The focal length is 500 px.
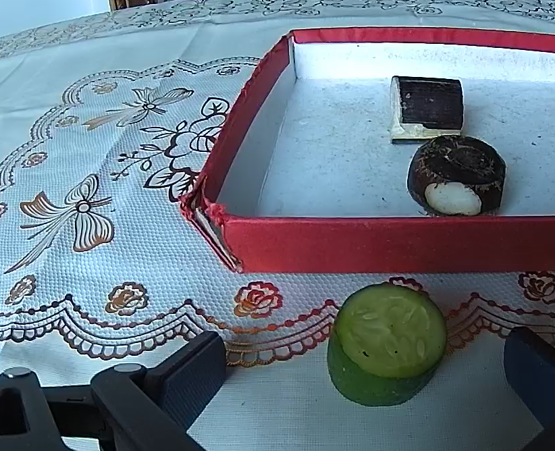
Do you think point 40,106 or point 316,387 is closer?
point 316,387

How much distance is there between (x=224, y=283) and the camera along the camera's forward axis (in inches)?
7.60

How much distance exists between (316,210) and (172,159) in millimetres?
94

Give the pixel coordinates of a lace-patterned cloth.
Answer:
(32,208)

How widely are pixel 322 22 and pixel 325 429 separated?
0.385 metres

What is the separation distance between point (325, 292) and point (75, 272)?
107mm

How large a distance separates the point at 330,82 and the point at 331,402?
22.8cm

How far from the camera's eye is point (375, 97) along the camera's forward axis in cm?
29.8

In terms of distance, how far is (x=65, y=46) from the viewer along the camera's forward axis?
0.488 meters

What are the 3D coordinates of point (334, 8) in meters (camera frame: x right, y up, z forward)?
(0.052, 0.220, 0.480)

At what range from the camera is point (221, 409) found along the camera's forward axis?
150 mm

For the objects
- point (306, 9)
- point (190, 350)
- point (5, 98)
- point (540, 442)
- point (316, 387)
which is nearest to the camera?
point (540, 442)

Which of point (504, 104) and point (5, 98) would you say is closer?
point (504, 104)

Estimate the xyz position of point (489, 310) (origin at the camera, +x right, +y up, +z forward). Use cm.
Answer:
(7.4, -3.1, 16.5)

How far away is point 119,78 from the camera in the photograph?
1.267ft

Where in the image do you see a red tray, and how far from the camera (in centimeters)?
[506,241], 16.2 centimeters

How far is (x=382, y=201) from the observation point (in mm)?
219

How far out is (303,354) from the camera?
6.42 inches

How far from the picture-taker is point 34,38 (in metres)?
0.567
